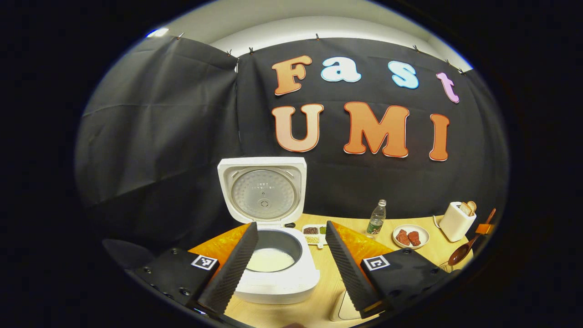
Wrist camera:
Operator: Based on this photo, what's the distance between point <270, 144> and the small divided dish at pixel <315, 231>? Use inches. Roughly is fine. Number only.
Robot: 28
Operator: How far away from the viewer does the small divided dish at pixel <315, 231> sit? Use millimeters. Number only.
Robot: 629
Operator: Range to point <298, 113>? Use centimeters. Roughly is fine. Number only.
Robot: 82
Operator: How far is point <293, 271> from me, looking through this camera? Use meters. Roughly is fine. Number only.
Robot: 0.25
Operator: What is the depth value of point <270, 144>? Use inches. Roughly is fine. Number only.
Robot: 40
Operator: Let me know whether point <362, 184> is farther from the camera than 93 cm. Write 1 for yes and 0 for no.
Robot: 0
